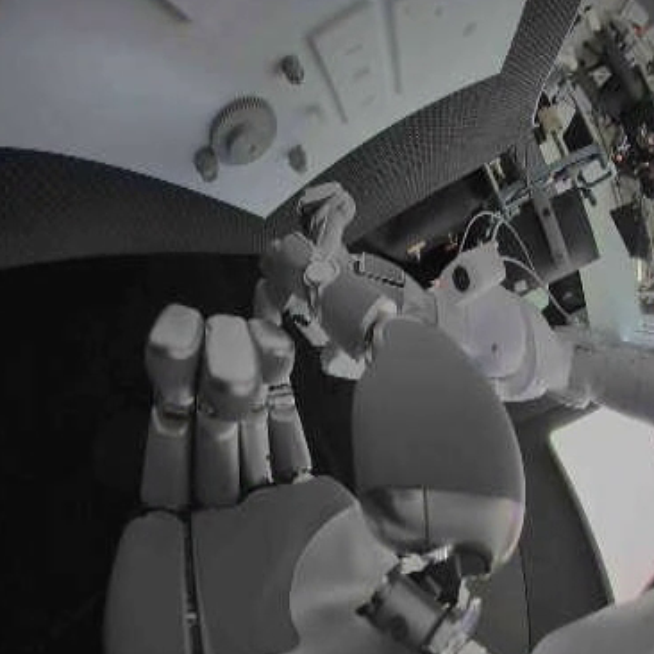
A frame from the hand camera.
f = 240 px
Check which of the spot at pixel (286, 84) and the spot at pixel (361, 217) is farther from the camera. the spot at pixel (361, 217)
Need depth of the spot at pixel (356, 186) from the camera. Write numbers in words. forty-one centimetres
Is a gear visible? yes
